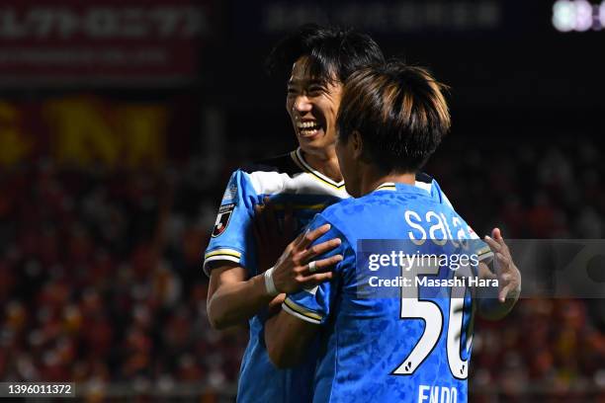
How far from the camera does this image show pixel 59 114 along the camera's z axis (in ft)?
107

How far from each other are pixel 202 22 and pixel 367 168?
2493 centimetres

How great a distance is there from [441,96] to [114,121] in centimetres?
2703

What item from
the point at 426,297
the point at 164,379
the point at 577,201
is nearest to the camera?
the point at 426,297

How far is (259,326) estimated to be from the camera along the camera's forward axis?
646cm

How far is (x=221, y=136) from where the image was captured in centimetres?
3262

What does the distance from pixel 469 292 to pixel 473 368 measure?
16.2 m

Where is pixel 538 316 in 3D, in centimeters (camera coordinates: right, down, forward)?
(234, 114, 2253)

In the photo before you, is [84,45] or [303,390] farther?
[84,45]

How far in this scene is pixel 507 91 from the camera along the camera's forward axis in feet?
95.7

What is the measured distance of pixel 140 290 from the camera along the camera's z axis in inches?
1013

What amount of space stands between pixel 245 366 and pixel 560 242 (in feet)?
4.59

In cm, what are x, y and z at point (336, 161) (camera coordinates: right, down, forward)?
(10, -12, 670)

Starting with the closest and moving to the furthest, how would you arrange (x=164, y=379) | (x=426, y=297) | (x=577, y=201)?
(x=426, y=297)
(x=164, y=379)
(x=577, y=201)

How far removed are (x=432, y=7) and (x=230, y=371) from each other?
8338 mm

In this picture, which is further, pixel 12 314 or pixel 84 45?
pixel 84 45

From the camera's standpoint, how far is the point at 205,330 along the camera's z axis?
23.4 m

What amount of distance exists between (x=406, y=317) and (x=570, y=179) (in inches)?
955

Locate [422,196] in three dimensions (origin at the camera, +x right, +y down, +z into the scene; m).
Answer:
(0.29, -0.01, 5.55)

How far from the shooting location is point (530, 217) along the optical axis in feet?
88.1

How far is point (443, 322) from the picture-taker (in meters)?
5.42

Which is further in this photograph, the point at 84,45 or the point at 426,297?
the point at 84,45

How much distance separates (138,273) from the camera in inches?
1051
